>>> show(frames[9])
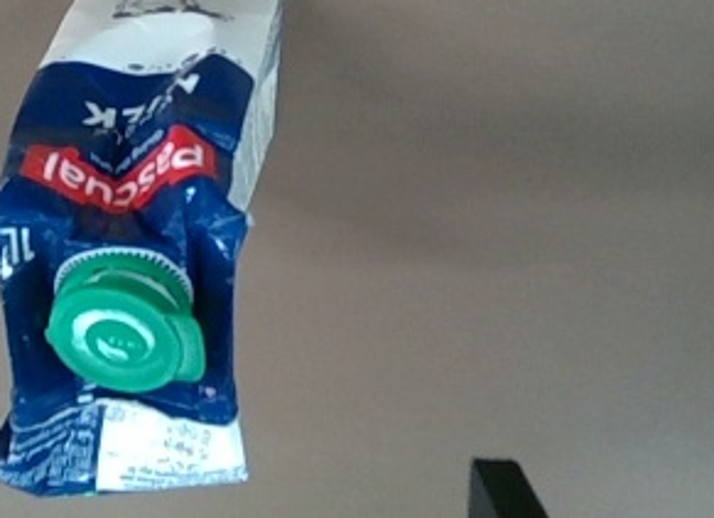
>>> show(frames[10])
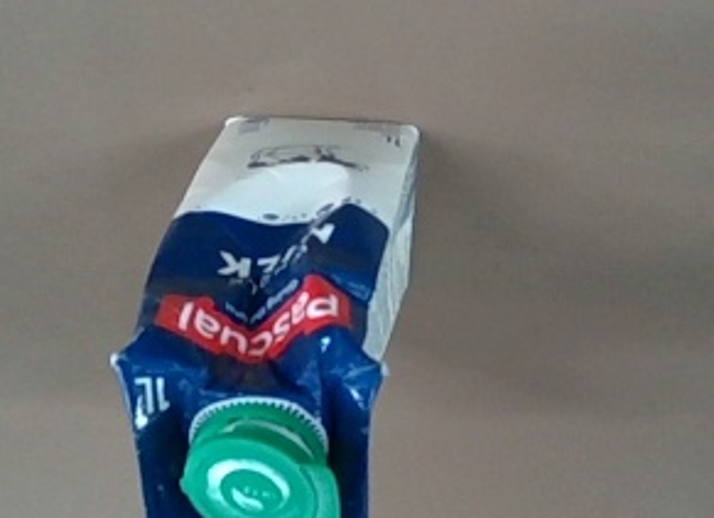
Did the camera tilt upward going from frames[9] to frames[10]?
yes

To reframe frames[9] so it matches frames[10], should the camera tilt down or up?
up

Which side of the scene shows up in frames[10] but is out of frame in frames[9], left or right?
left

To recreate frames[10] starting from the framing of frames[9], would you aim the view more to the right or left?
left

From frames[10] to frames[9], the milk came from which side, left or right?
right

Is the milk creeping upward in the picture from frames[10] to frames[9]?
yes

